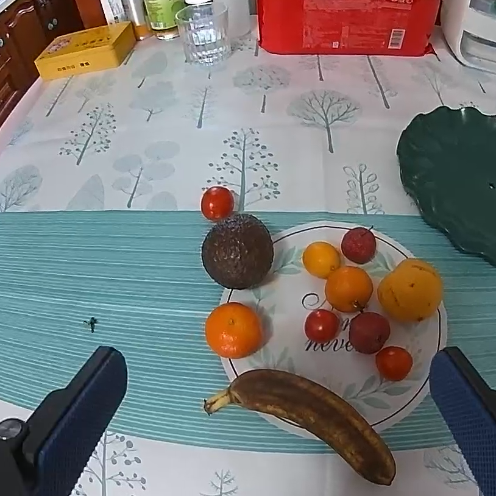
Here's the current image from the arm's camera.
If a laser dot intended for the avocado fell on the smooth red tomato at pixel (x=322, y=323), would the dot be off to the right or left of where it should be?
right
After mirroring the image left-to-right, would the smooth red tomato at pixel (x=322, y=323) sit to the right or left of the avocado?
left
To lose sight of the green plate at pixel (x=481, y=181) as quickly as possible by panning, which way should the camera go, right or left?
left
